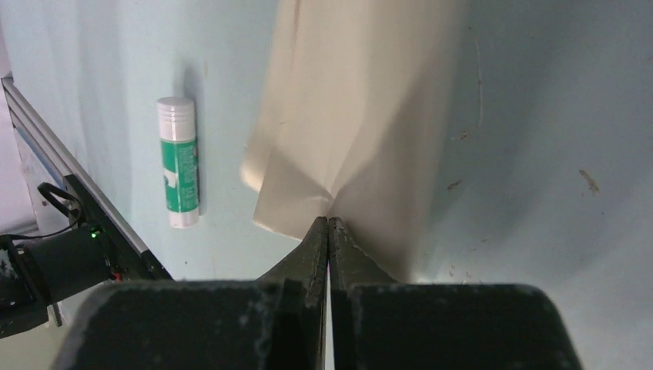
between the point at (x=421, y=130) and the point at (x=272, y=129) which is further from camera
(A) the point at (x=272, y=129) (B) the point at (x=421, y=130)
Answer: A
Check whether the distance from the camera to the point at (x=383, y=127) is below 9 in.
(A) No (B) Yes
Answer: B
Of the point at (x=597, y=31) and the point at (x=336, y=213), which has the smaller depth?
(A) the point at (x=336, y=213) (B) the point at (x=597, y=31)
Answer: B
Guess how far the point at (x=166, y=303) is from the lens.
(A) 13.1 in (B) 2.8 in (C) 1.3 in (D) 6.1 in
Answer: C
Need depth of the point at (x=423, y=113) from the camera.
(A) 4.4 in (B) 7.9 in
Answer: A
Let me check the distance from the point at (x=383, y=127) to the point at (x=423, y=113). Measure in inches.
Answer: 0.6 in
